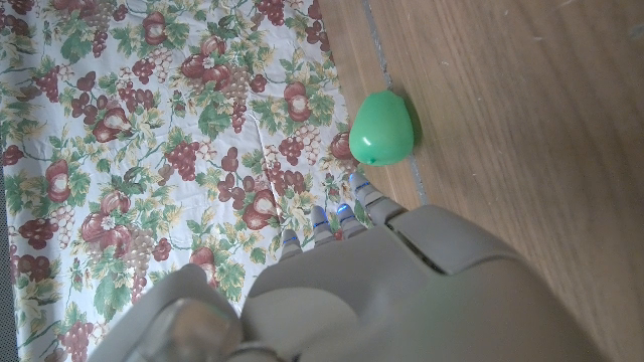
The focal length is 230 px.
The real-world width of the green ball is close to 2.4 inches.
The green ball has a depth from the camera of 8.9 inches.
